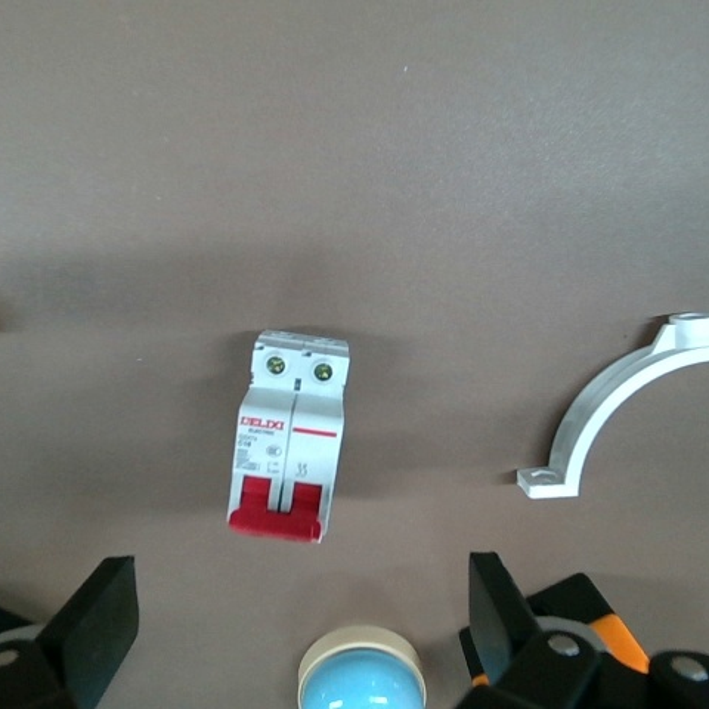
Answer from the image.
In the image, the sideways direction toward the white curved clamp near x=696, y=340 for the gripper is right.
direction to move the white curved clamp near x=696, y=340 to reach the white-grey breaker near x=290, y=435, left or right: left
